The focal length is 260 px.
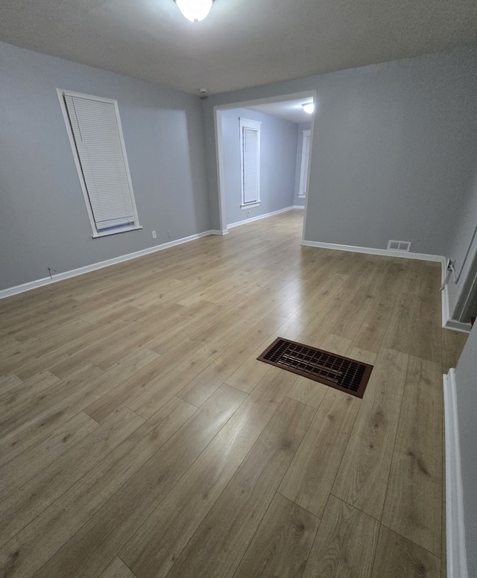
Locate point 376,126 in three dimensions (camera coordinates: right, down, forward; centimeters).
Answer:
(190, -224, 352)

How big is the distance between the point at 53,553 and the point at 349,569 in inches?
41.2

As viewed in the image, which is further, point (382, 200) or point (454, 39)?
point (382, 200)

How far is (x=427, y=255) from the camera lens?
12.2ft

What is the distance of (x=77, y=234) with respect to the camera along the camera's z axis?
3.46 metres

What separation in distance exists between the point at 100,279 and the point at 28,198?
118 centimetres

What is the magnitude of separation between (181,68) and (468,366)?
13.9ft

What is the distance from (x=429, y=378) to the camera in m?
1.67

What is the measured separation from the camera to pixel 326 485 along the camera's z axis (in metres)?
1.11

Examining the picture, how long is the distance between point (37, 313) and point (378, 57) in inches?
189

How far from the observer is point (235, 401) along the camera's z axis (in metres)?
1.53

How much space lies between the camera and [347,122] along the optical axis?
12.0 ft

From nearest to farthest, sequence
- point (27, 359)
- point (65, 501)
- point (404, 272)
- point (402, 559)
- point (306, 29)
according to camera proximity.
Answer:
point (402, 559)
point (65, 501)
point (27, 359)
point (306, 29)
point (404, 272)

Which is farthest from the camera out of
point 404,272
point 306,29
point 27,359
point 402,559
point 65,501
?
point 404,272

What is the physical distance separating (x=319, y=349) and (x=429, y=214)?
2.95m

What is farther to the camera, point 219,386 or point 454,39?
point 454,39

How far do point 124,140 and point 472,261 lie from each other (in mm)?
4292

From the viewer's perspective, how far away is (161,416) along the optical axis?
57.3 inches

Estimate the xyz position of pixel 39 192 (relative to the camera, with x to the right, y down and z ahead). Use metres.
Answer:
(-2.34, -1.13, 3.00)

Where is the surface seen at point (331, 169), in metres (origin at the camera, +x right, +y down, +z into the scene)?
(1.45, -1.87, 3.99)

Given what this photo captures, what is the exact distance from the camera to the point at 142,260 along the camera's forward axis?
415cm

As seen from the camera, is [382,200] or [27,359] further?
[382,200]

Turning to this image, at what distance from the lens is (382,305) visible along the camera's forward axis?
2.57m
